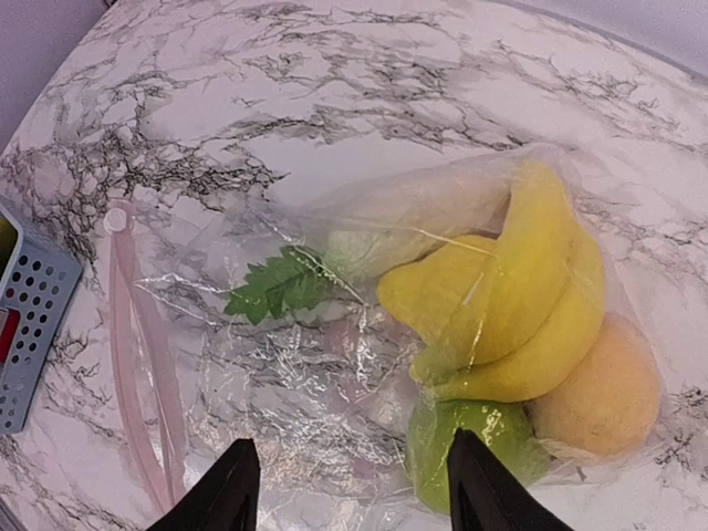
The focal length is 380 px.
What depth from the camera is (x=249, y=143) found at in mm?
308

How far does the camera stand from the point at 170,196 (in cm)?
30.5

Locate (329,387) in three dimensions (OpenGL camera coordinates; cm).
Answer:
(-1.1, -8.0, -23.5)

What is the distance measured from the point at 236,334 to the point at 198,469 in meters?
0.10

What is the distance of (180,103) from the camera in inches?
13.51

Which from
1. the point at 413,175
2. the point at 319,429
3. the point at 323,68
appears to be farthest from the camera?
the point at 323,68

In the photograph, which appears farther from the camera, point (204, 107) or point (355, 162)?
point (204, 107)

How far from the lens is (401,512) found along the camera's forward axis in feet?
0.66

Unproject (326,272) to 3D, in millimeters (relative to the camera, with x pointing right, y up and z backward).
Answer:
(-11, -6, -228)

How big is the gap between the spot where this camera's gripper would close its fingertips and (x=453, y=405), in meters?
0.09

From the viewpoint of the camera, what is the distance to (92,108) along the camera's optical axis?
379 mm

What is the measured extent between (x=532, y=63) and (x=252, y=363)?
0.35m

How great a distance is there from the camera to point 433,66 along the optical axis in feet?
1.00

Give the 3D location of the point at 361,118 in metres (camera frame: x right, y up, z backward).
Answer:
(0.013, 0.117, -0.297)

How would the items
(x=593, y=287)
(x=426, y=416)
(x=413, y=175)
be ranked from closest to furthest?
1. (x=593, y=287)
2. (x=426, y=416)
3. (x=413, y=175)

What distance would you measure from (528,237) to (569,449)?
0.10m

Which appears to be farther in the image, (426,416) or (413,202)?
(413,202)

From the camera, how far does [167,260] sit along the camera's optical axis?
0.28 m

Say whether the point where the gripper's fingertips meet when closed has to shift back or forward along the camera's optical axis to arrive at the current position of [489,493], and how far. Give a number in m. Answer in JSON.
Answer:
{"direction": "back", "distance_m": 0.030}

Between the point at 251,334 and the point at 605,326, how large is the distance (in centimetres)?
21.6

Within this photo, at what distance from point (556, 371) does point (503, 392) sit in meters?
0.03

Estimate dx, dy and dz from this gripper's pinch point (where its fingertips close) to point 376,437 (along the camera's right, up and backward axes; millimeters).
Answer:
(17, -57, -126)

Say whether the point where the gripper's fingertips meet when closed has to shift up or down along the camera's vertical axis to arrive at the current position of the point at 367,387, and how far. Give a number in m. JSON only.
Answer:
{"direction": "down", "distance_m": 0.027}

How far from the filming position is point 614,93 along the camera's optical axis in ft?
0.88

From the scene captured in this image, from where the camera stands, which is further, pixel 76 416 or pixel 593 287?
pixel 76 416

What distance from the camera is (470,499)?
0.08 metres

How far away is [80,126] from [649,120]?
621 millimetres
